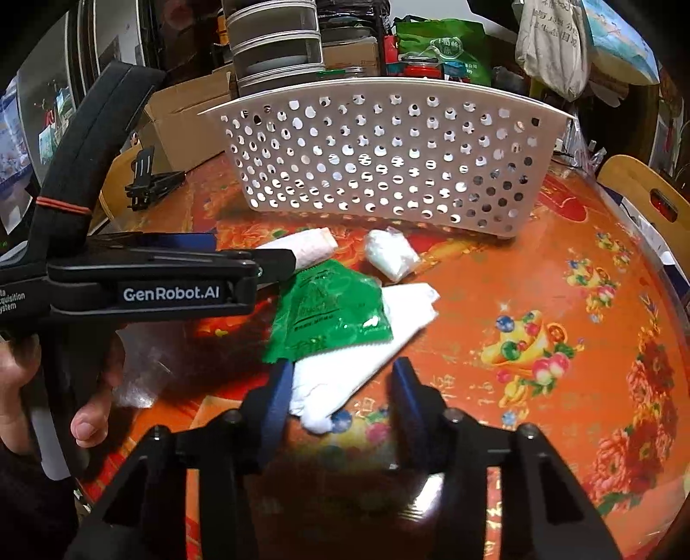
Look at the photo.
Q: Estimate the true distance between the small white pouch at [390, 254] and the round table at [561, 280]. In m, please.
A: Somewhere around 0.146 m.
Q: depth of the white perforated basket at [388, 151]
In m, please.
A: It's about 0.157 m away.
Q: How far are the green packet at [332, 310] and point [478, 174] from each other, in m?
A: approx 0.132 m
